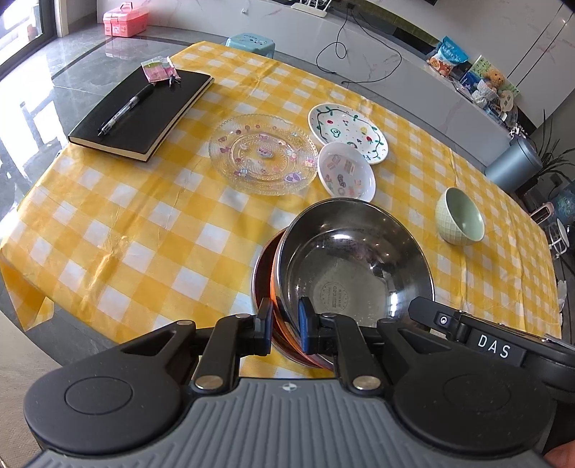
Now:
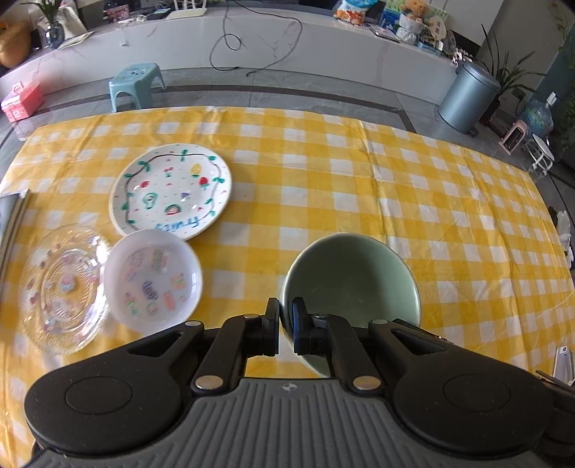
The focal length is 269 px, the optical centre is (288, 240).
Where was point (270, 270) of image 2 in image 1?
[405, 202]
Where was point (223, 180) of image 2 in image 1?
[382, 143]
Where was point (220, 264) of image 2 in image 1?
[380, 187]
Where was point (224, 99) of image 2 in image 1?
hidden
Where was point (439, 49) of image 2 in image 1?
[502, 119]
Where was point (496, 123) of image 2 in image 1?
[529, 199]
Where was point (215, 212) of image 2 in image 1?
[380, 158]
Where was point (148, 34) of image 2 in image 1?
[270, 13]
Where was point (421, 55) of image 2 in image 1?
[485, 119]
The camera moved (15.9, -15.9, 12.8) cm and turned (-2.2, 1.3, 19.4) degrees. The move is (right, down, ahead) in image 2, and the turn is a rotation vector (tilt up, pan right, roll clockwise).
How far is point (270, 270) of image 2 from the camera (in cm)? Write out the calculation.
Match in image 1: (405, 202)
Lens distortion: too large to triangulate
Estimated depth: about 26.2 cm
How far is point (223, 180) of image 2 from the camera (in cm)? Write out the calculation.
Match in image 1: (382, 143)
Lens distortion: too large to triangulate
Estimated depth: about 29.2 cm
